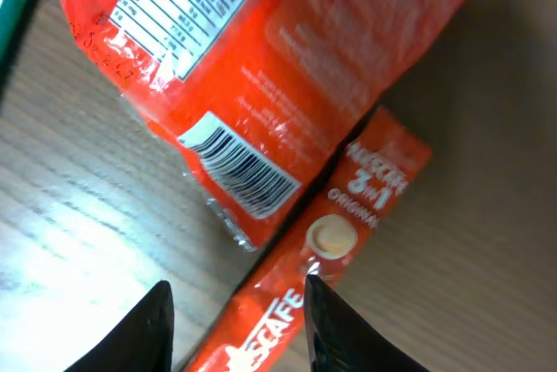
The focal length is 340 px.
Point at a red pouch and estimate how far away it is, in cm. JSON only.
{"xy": [384, 158], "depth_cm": 12.7}
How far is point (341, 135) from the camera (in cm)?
10.8
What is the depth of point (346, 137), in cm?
12.6
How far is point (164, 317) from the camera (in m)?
0.086
